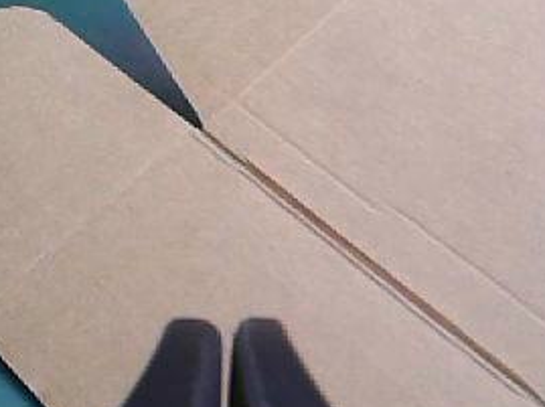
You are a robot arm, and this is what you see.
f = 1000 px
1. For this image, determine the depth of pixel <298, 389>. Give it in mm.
102
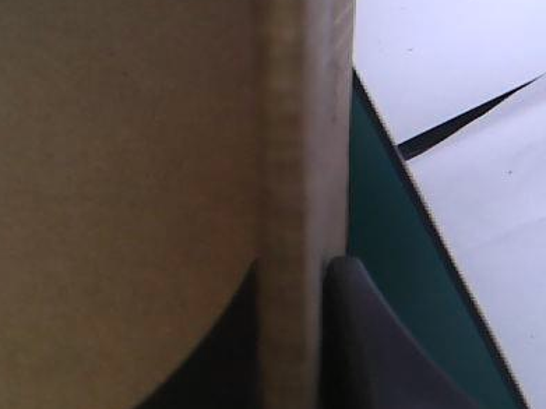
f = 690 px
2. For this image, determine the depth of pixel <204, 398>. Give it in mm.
80
